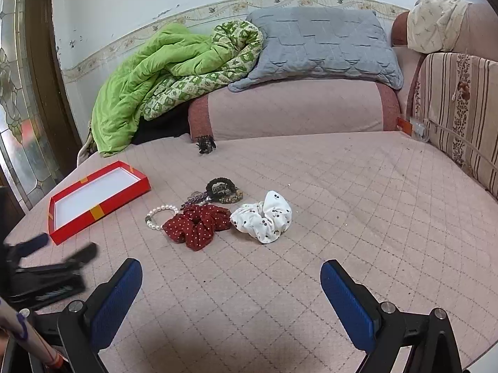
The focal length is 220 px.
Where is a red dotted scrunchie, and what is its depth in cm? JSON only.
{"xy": [195, 226], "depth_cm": 30.8}
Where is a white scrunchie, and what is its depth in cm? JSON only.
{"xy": [267, 219], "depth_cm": 28.4}
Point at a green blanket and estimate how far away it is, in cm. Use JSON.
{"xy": [179, 65], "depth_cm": 70.5}
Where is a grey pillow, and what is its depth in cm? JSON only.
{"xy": [308, 42], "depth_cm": 58.5}
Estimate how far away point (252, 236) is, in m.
0.288
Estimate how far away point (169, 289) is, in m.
0.243
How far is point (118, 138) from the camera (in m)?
0.761
